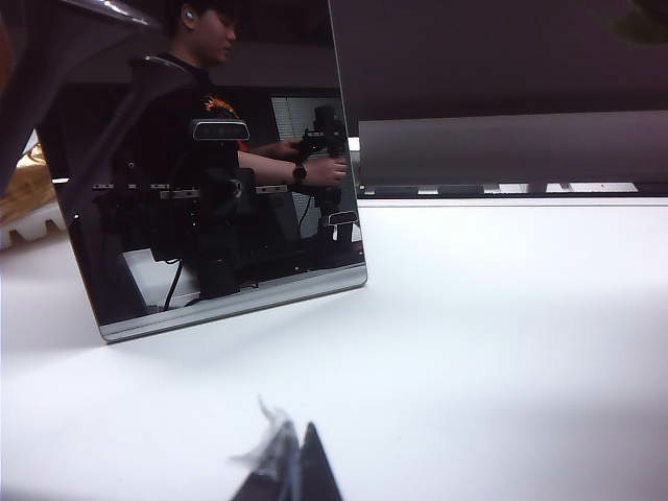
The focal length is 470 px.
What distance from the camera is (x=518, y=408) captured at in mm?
257

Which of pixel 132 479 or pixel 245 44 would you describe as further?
pixel 245 44

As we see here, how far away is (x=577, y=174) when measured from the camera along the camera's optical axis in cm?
53.1

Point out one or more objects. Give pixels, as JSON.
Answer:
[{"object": "mirror panel", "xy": [209, 179]}]

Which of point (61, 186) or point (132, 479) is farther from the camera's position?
point (61, 186)

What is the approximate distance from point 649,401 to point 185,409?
256 mm

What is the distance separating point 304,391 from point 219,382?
0.054 m

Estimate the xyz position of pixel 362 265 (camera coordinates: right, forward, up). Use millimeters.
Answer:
(15, 357, -11)

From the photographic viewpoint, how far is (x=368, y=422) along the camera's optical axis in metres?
0.256

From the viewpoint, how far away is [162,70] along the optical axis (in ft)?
0.961

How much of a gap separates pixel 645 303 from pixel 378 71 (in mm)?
371

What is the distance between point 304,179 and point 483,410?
18.8 centimetres

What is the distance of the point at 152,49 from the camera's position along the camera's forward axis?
0.289 m

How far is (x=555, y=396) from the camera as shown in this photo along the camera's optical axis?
0.263 meters

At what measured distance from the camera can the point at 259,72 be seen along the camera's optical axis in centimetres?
30.9

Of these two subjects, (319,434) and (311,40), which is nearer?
(319,434)

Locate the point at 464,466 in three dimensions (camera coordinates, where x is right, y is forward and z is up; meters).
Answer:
(0.059, 0.230, -0.104)

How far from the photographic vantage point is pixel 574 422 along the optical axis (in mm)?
248
